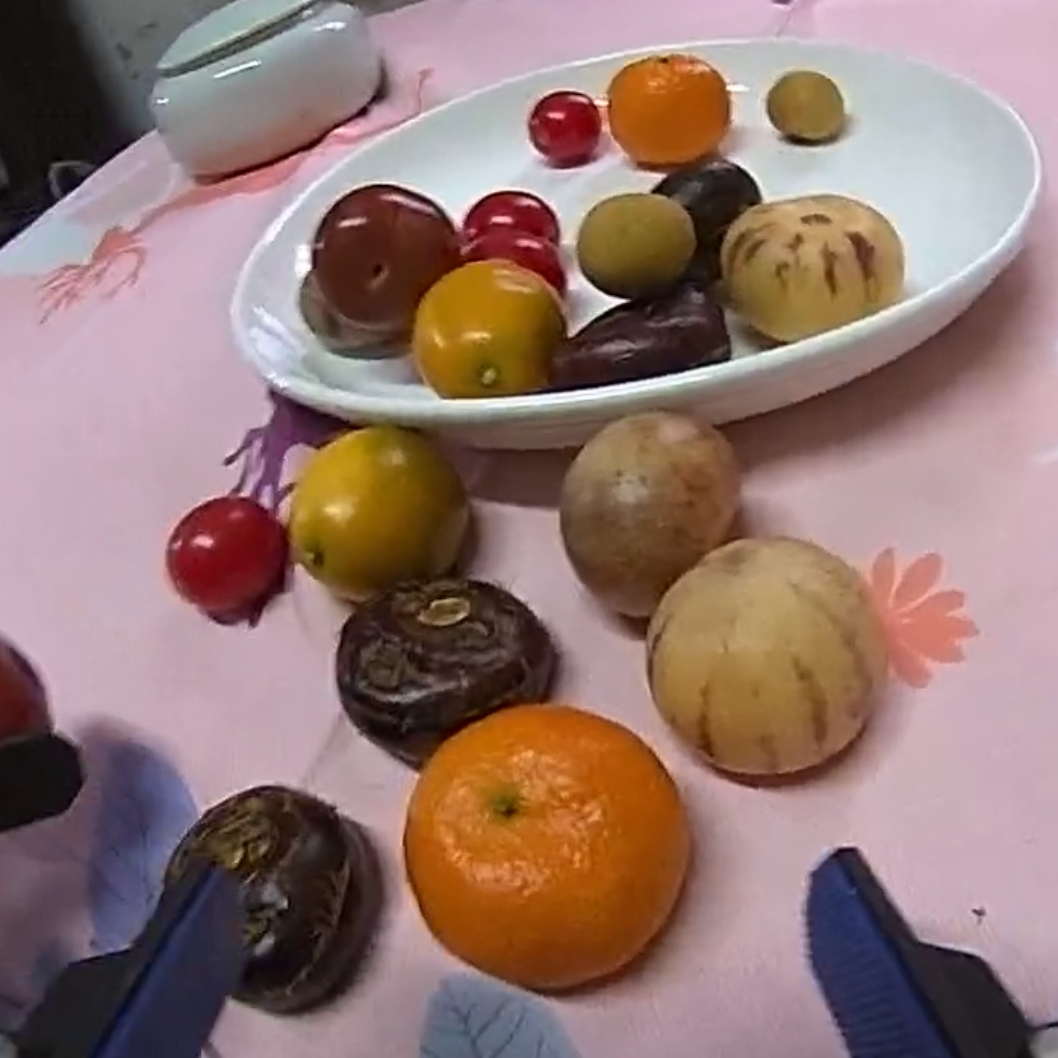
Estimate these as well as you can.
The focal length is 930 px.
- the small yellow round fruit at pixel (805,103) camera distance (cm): 29
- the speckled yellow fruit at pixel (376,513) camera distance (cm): 19
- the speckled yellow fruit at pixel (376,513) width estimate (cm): 4
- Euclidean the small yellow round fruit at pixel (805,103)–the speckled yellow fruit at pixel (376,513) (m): 0.23
